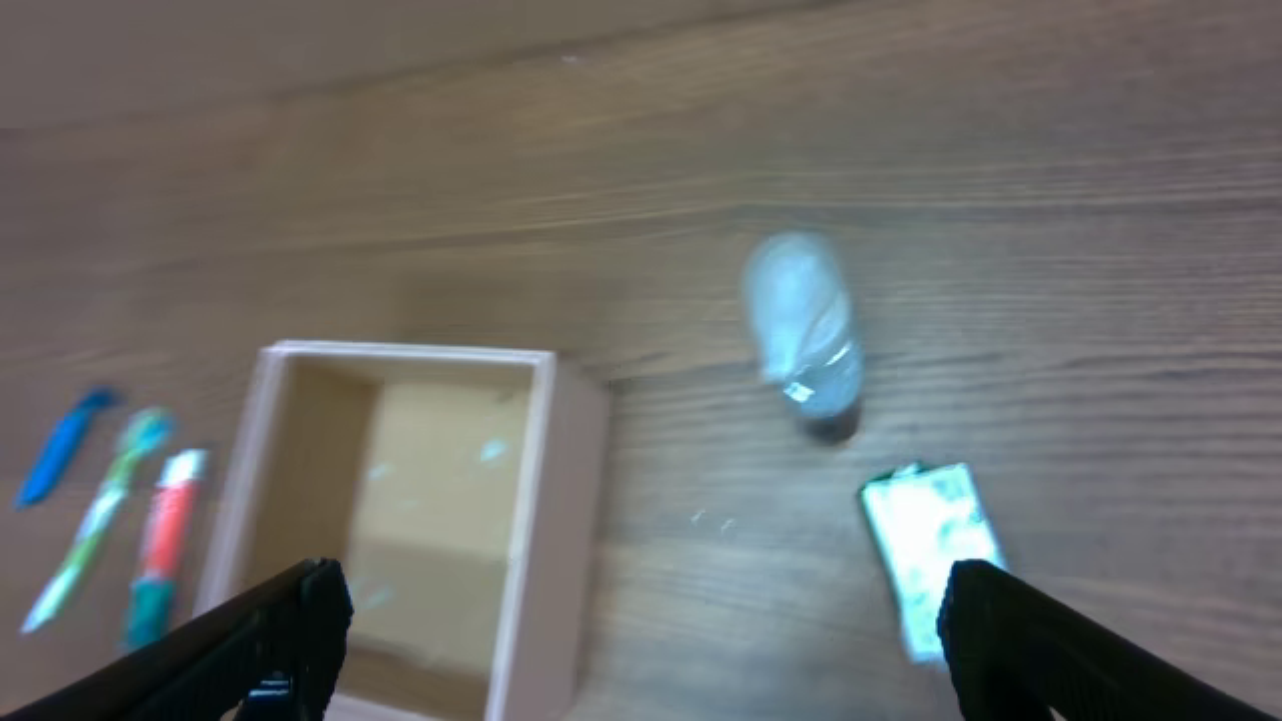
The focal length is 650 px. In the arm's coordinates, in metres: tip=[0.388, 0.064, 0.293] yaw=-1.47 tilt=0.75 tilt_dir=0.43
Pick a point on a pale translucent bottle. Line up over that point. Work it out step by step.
Pale translucent bottle: at (798, 307)
Where the gripper would land: (786, 555)
Gap right in the image ≈ 0.020 m
Gap up in the image ≈ 0.091 m
Image right, in the arm's axes = (cos(yaw), sin(yaw)) = (cos(-1.47), sin(-1.47)) = (0.101, -0.995)
Image up, in the arm's axes = (-sin(yaw), cos(yaw)) = (0.995, 0.101)
Move = gap right × image right + gap up × image up = 0.020 × (0.101, -0.995) + 0.091 × (0.995, 0.101) = (0.093, -0.011) m
Target = tip + move = (0.388, 0.064) + (0.093, -0.011) = (0.481, 0.053) m
Length of the move = √(0.093² + (-0.011)²) = 0.094 m
Lined up before the move (within 0.02 m)? 0.094 ≥ 0.02, so no
